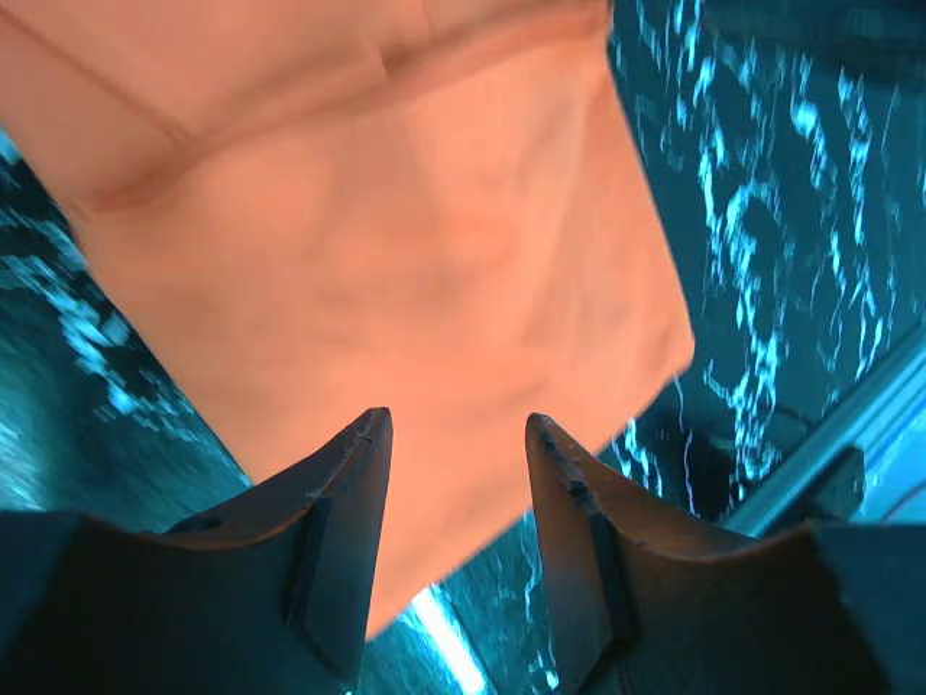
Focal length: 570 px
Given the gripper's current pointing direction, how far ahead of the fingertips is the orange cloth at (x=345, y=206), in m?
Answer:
0.088 m.
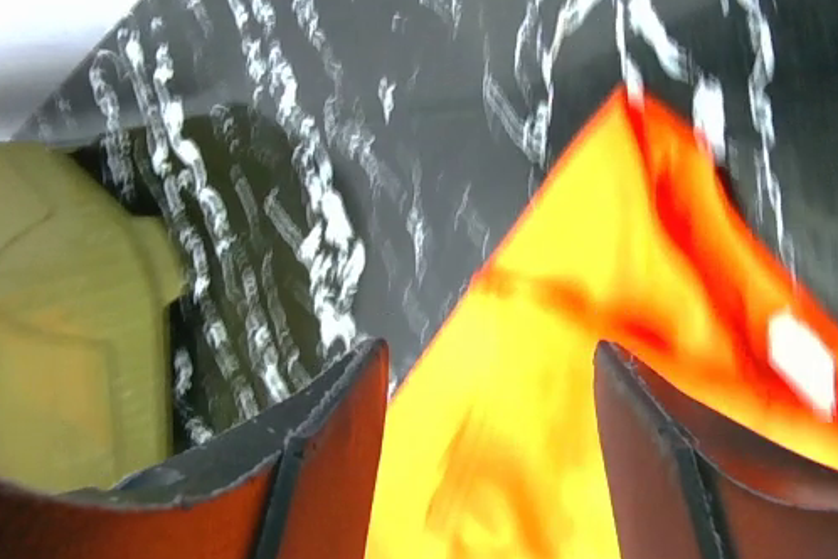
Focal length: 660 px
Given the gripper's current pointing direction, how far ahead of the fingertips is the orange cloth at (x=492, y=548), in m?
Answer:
0.024 m.
